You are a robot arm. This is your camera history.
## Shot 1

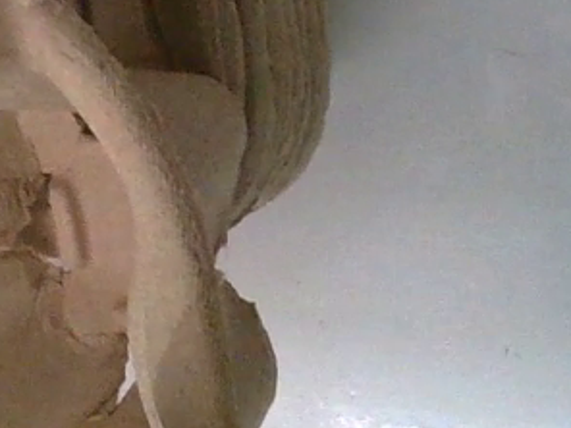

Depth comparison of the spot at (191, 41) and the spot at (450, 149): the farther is the spot at (450, 149).
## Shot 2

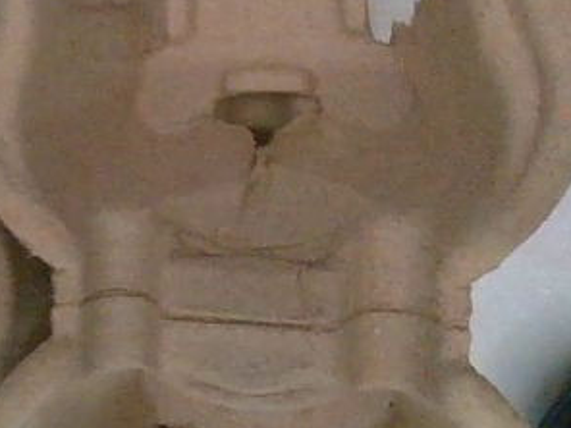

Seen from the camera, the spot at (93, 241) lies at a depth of thirteen centimetres.
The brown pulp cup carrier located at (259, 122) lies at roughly seventeen centimetres from the camera.
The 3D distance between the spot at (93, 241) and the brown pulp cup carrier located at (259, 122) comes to five centimetres.
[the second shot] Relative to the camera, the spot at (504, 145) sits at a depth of twelve centimetres.
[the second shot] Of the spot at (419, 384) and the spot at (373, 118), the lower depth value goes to the spot at (419, 384).
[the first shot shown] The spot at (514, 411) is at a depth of twenty-one centimetres.
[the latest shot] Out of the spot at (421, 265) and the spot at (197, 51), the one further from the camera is the spot at (197, 51).
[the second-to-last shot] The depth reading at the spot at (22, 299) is fourteen centimetres.
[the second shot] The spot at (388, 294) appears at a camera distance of thirteen centimetres.
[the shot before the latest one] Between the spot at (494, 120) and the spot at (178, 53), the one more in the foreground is the spot at (178, 53).
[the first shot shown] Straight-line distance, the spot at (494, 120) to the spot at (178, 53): nine centimetres.
